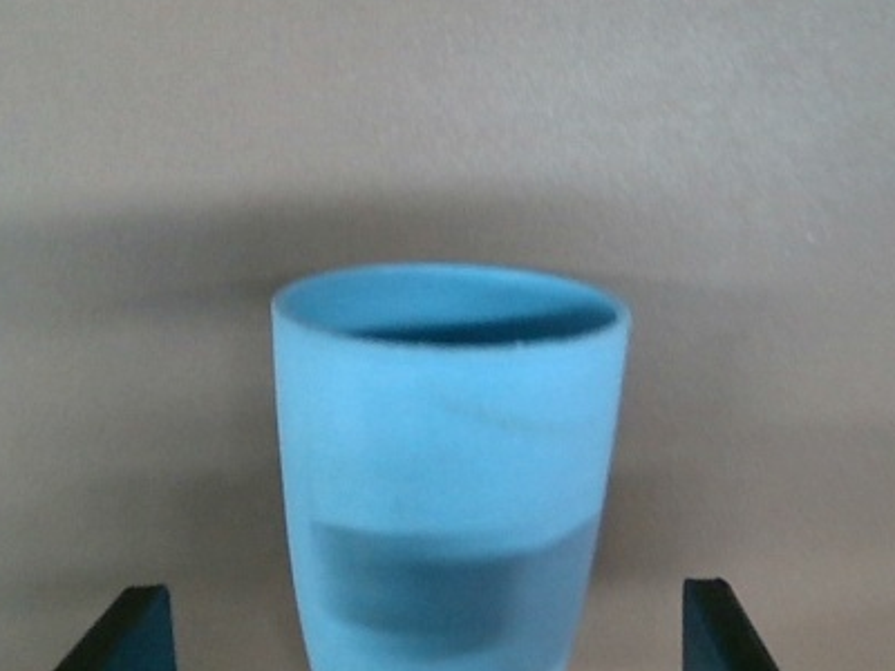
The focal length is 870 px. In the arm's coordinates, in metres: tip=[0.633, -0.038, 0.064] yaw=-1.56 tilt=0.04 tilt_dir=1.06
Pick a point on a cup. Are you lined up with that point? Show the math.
Cup: at (444, 513)
Going straight down, the gripper lands at: (431, 585)
Gap right in the image ≈ 0.003 m
Gap up in the image ≈ 0.016 m
Image right, in the arm's axes = (cos(yaw), sin(yaw)) = (cos(-1.56), sin(-1.56)) = (0.011, -1.000)
Image up, in the arm's axes = (-sin(yaw), cos(yaw)) = (1.000, 0.011)
Move = gap right * image right + gap up * image up = 0.003 * (0.011, -1.000) + 0.016 * (1.000, 0.011) = (0.016, -0.003) m
Goal = tip + move = (0.633, -0.038) + (0.016, -0.003) = (0.649, -0.041) m
Distance to move = sqrt(0.016^2 + (-0.003)^2) = 0.016 m
Lined up (within 0.02 m)? 0.016 < 0.02, so yes
